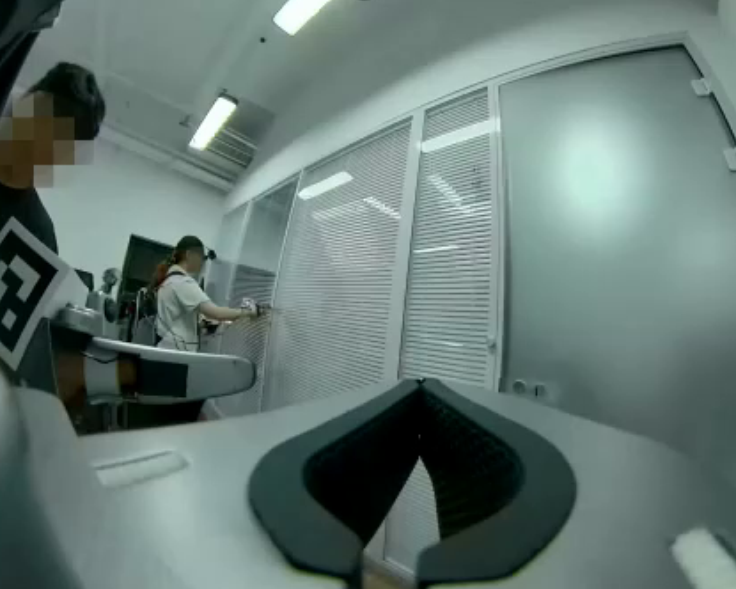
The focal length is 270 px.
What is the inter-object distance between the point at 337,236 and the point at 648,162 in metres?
1.42

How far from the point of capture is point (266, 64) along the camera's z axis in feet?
7.23

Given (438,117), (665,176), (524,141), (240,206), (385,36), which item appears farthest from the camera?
(240,206)

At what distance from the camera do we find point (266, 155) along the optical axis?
2793 mm

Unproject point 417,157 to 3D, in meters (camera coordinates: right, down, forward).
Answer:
(0.215, -0.645, 1.138)

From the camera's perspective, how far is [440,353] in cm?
94.2

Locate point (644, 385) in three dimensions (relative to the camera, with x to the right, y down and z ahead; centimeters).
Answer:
(69.4, 27.2, 46.0)

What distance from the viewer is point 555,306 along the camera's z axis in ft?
2.18

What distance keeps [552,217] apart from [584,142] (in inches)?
11.58

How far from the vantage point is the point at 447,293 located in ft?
3.11

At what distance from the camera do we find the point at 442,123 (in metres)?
1.06

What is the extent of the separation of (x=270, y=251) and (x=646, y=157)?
2280mm

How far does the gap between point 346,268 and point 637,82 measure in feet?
4.86

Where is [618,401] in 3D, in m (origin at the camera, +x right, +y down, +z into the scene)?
(0.643, 0.319, 0.509)

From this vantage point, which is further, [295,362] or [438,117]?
[295,362]

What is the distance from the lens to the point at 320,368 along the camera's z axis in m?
1.41

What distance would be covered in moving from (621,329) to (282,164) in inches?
105.59

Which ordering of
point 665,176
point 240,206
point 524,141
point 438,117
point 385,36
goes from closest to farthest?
1. point 665,176
2. point 524,141
3. point 438,117
4. point 385,36
5. point 240,206

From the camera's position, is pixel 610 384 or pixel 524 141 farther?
pixel 524 141

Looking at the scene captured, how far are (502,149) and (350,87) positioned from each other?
156.6 cm

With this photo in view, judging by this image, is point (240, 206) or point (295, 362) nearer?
point (295, 362)

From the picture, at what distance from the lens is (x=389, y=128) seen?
1.32m

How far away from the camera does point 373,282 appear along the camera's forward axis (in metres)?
1.22
